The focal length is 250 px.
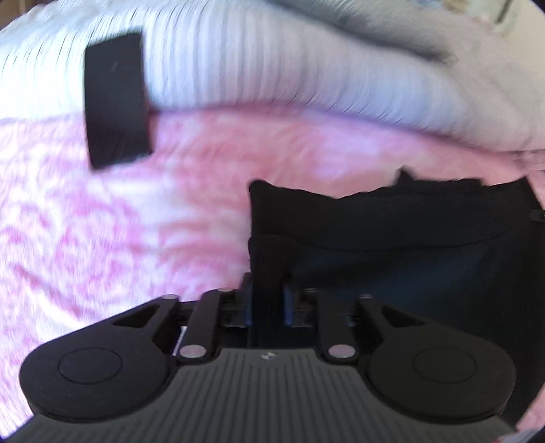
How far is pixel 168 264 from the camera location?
0.586 feet

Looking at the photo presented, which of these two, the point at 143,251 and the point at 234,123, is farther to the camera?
the point at 234,123

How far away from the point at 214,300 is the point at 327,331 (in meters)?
0.045

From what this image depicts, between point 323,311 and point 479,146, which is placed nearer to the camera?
point 323,311

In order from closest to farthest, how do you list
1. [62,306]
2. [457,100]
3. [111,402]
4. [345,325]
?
[111,402], [345,325], [62,306], [457,100]

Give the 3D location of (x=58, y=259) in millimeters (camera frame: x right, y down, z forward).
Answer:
(-179, 31, 154)

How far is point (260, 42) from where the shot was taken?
23.0 centimetres

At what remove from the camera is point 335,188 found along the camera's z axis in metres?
0.245

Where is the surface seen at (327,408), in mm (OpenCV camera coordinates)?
(11, 39, 42)

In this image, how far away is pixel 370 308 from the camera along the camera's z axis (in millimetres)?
85

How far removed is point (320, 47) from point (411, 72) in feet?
0.510

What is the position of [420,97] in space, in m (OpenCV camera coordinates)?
(0.225, -0.190, 0.305)

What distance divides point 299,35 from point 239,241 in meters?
0.246

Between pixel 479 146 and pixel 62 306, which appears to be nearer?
pixel 62 306

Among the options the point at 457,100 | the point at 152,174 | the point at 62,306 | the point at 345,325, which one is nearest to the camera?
the point at 345,325

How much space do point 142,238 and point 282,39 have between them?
10.00 inches

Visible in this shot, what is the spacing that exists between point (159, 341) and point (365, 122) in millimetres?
355

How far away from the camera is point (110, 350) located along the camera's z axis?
53 mm

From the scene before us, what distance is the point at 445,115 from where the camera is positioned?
1.078 feet

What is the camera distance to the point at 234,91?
10.02 inches

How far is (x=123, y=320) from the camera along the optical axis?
73 mm

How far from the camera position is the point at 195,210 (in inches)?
8.02

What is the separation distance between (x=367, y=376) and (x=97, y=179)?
24.9cm
